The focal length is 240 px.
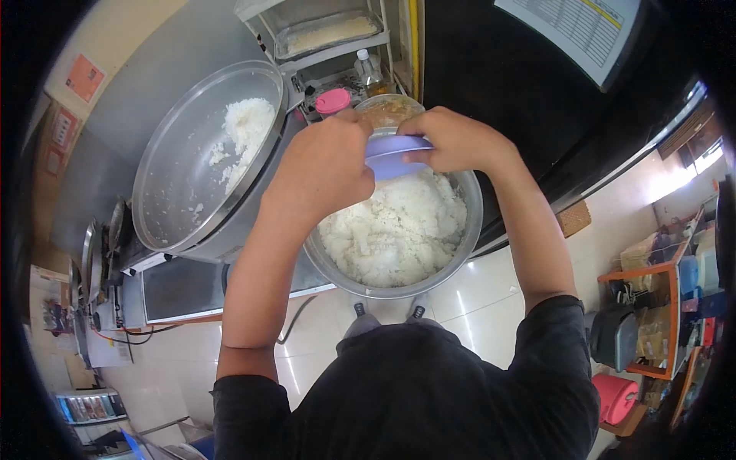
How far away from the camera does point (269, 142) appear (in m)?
0.326

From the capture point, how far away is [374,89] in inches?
26.36

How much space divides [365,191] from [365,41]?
0.588m

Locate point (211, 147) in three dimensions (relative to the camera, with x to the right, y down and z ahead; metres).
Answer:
(-0.524, -0.276, 0.590)

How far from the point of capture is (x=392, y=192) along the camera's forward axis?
44.0 centimetres

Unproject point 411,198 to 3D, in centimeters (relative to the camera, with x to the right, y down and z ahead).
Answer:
(6.9, -6.6, 44.2)

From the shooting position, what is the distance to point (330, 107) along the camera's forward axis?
0.618 m

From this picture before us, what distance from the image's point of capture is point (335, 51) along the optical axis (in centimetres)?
52.4

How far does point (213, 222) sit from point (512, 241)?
43.3cm

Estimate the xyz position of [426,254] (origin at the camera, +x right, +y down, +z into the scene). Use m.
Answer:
(0.105, 0.044, 0.468)

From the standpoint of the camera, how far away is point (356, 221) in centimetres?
47.4

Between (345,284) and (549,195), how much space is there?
1072mm

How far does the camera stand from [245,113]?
523 millimetres

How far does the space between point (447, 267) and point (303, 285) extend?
0.438m

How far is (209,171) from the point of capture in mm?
590

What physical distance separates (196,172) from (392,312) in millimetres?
1307

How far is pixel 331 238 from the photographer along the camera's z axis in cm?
49.5
